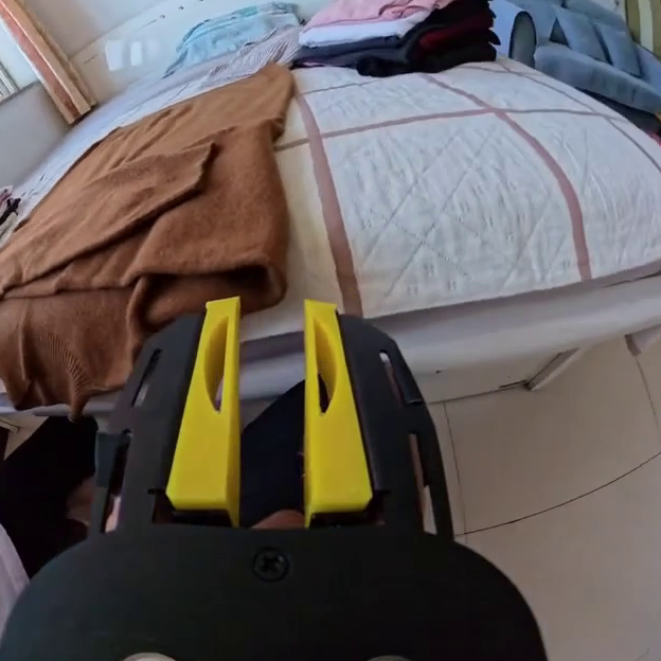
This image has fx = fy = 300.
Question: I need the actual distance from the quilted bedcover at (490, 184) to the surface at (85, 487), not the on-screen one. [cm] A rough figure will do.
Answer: 68 centimetres

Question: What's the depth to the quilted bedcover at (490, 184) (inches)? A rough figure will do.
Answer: 7 inches

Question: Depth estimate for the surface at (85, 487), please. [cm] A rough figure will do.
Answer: 36 centimetres

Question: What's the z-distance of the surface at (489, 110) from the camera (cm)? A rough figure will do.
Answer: 22 centimetres

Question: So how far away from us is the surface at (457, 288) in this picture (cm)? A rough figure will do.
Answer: 19 centimetres

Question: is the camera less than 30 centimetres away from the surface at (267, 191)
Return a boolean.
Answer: true

